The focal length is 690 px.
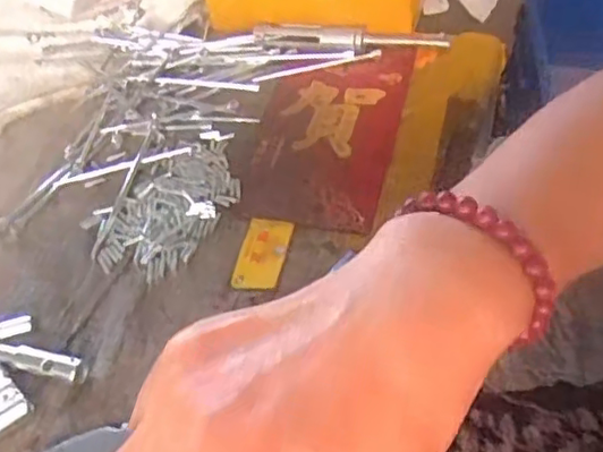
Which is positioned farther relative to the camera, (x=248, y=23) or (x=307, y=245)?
(x=248, y=23)

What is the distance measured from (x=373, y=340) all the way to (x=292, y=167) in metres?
0.21

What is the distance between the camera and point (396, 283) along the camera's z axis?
0.22 m

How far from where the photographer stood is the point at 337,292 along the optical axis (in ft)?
0.74

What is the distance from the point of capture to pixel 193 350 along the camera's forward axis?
0.702 feet

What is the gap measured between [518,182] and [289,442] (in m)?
0.16

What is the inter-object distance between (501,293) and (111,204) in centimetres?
25.1

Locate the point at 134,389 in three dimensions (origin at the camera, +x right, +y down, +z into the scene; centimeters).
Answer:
(-7.6, 7.4, 32.2)

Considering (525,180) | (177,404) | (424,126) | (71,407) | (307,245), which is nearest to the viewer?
(177,404)

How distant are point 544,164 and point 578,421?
24.2 cm

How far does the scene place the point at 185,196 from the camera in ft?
1.29

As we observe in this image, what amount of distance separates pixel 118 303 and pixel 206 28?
0.816ft

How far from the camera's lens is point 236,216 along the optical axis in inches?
15.35

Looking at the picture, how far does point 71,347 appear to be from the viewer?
344 mm

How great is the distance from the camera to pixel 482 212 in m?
0.23

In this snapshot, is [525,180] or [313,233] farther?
[313,233]

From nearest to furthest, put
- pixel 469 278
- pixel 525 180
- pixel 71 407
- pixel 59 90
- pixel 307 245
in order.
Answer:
pixel 469 278
pixel 525 180
pixel 71 407
pixel 307 245
pixel 59 90

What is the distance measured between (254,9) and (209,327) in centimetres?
32.3

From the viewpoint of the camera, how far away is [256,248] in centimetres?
37.2

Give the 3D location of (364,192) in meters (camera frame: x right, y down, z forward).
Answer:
(0.036, -0.019, 0.386)

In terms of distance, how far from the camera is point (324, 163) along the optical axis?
1.324 ft

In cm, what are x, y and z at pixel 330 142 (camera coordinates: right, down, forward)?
(1.8, -5.1, 41.3)

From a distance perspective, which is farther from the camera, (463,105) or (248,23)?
(248,23)
